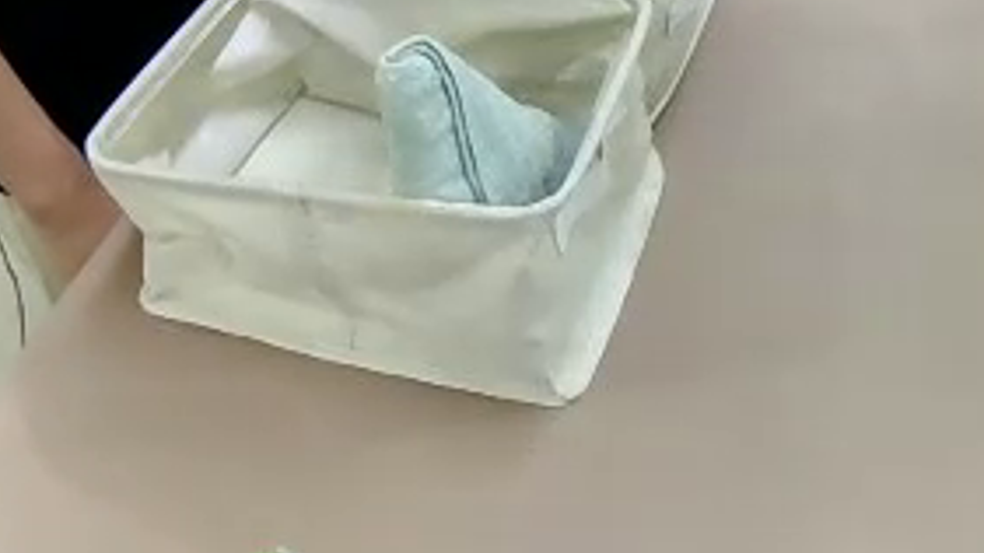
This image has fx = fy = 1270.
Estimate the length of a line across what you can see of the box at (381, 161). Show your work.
True size ≈ 32.7 cm
Opposite edges: (107, 116), (653, 207)
Size in pixels = √((653 - 107)² + (207 - 116)²) = 554 px
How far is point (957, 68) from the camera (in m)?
0.905
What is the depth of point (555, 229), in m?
0.608
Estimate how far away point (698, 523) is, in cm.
63.2
